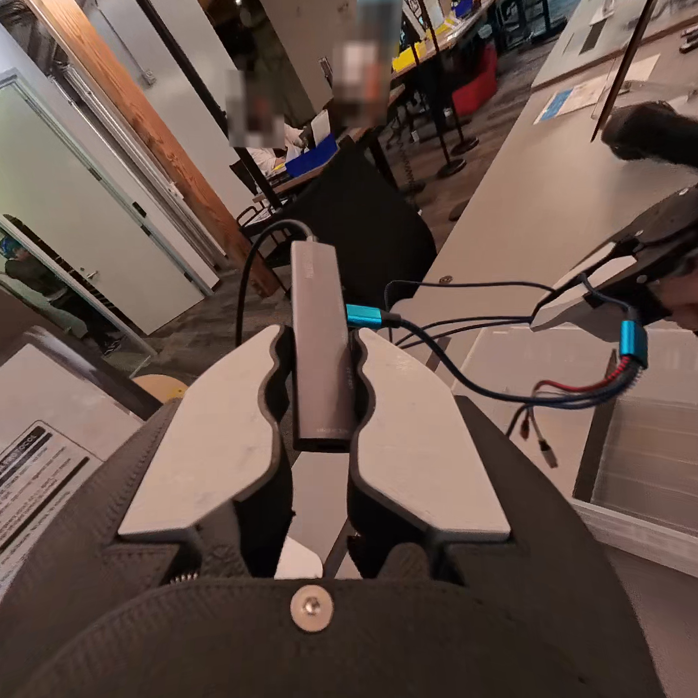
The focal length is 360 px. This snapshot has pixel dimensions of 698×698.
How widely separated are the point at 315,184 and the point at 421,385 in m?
0.966

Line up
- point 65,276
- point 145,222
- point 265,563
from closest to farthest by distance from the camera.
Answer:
point 265,563 < point 65,276 < point 145,222

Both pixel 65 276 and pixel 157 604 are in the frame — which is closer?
pixel 157 604

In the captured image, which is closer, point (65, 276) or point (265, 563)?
point (265, 563)

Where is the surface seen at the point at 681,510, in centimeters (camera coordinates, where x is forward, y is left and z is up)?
(36.8, -31.4, -15.5)

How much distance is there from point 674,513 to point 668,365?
0.498 ft

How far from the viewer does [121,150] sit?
3.858 metres

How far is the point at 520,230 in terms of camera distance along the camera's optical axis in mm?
884

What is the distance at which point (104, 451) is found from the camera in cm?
32.7

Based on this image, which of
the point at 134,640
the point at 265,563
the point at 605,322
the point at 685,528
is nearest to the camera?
the point at 134,640

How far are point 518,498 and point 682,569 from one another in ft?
1.320

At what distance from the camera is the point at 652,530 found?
289mm

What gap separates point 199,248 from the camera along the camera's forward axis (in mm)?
4580

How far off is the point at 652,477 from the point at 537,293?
378mm

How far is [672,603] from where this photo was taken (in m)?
0.326

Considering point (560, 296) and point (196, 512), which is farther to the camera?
point (560, 296)

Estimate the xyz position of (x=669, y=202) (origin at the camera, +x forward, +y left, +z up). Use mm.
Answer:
(307, -248, 115)

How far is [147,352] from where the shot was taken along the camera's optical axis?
3587 mm

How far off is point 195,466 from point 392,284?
3.292 ft

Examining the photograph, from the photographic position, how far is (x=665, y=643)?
0.311 metres

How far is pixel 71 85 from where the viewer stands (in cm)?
345.3

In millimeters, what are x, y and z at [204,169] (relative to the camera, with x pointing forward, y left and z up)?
(4611, 1909, 2326)

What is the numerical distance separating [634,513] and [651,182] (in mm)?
716
